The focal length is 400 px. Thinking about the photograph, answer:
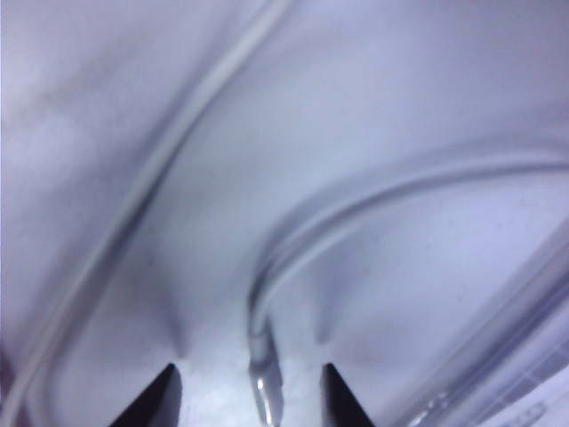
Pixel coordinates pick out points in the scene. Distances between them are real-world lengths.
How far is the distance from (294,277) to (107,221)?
4.5cm

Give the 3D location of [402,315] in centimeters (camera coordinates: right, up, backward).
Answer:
(2.9, -2.7, -10.5)

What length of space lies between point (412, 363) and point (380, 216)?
4.7 cm

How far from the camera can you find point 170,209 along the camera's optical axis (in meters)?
0.090

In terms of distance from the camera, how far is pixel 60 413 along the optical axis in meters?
0.113

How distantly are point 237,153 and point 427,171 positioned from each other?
0.042 metres

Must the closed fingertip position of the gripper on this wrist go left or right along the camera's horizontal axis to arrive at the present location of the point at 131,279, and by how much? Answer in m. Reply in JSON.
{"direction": "left", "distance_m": 0.029}

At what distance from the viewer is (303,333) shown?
10.6cm

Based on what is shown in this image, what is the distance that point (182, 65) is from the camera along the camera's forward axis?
78 mm

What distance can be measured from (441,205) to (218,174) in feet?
0.168

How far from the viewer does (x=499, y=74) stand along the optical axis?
0.082 metres

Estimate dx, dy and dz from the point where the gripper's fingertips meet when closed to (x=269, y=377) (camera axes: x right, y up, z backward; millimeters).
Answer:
(3, -8, -16)

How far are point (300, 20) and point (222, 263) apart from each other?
0.181ft

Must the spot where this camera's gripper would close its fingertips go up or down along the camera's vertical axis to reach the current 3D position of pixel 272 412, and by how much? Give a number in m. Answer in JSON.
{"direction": "down", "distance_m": 0.020}

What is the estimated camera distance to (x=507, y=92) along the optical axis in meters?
0.084

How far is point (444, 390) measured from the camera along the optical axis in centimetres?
11.5

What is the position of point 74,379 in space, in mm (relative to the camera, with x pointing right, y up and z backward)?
(-57, -45, -108)

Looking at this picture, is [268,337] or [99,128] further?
[268,337]

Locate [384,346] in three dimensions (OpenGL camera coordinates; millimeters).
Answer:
(26, -36, -109)

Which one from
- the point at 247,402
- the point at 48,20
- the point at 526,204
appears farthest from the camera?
the point at 247,402

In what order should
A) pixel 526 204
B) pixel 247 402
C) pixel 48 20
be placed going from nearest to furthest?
pixel 48 20 → pixel 526 204 → pixel 247 402

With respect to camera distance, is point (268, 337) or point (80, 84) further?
point (268, 337)

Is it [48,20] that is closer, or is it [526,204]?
[48,20]

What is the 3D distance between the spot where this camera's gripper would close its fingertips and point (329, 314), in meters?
0.024

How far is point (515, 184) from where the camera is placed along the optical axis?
0.092m

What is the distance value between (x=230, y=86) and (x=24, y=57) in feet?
0.126

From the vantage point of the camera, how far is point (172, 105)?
0.264 feet
